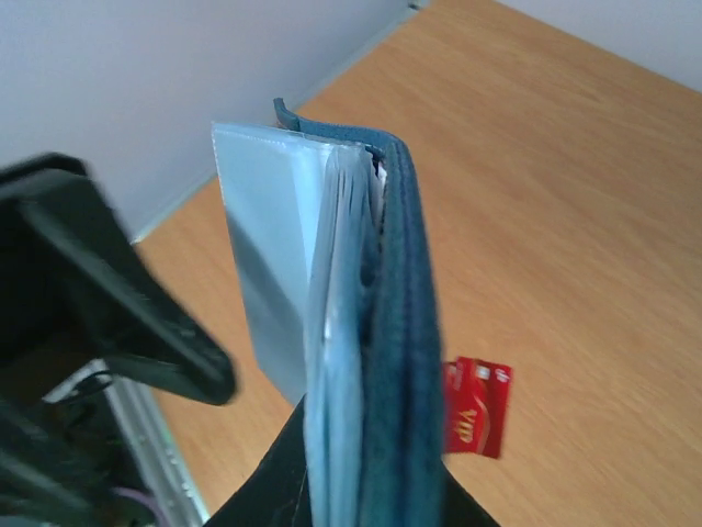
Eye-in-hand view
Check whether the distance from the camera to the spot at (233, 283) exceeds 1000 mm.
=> No.
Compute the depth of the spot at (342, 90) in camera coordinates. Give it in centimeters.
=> 63.3
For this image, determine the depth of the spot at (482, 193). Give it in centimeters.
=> 50.1
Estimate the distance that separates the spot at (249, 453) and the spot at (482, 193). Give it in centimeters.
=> 38.5
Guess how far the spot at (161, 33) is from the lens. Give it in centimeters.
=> 53.0
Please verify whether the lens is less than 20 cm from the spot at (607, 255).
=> No.
